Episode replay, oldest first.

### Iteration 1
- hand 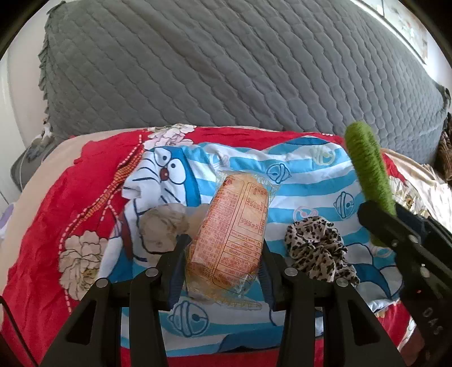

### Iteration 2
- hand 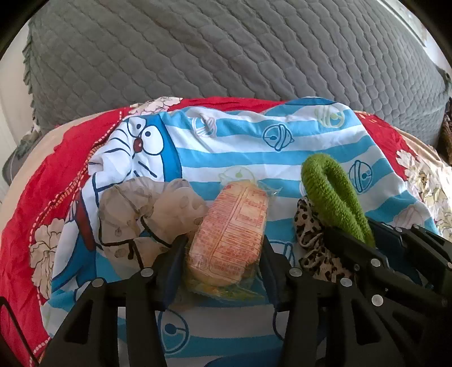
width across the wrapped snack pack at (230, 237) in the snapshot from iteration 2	0.039 m.
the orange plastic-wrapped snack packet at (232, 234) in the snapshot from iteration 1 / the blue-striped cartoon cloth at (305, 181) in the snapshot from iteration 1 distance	0.181 m.
